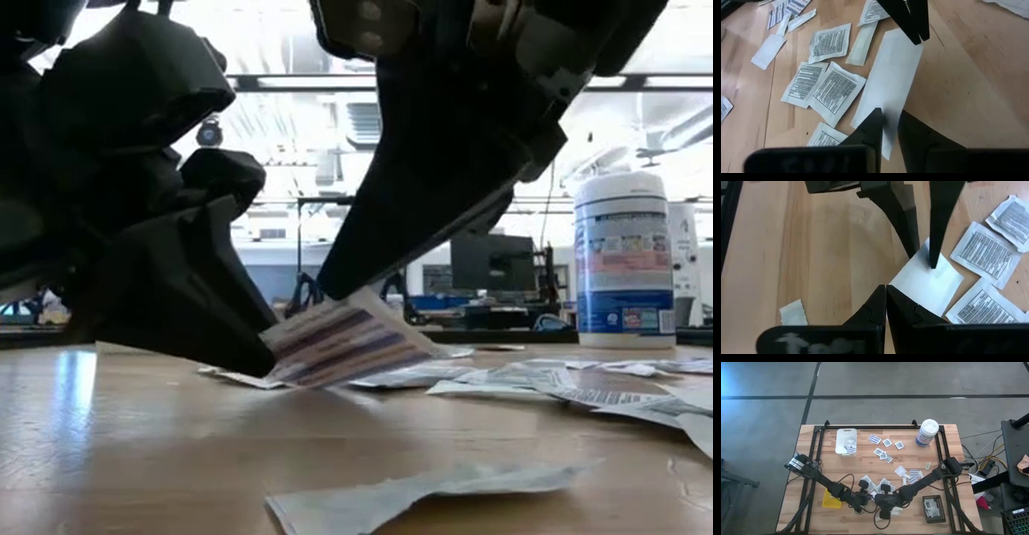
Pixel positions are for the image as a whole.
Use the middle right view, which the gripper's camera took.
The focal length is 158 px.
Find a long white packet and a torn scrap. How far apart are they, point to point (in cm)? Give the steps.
Long white packet: pixel (932, 284), depth ≈ 14.3 cm
Torn scrap: pixel (793, 313), depth ≈ 14.8 cm
Offset in the image plane ≈ 13.2 cm
Depth offset = 14.8 − 14.3 = 0.5 cm
Total distance = √(offset in the image plane² + depth offset²) = √(13.2² + 0.5²) = 13.2 cm
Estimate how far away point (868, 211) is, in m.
0.18
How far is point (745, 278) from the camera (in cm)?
16.1
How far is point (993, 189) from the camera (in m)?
0.18
